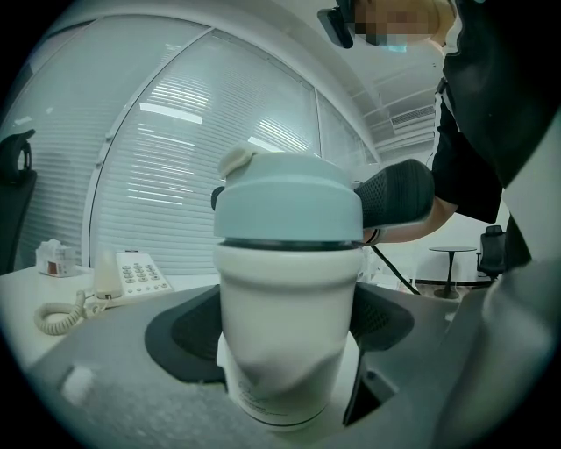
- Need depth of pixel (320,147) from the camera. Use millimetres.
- About 911 mm from the camera.
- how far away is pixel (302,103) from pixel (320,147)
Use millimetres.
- roughly 410 mm
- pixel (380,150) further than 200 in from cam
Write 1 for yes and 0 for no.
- 0
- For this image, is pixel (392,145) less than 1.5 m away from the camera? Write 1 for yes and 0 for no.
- 0
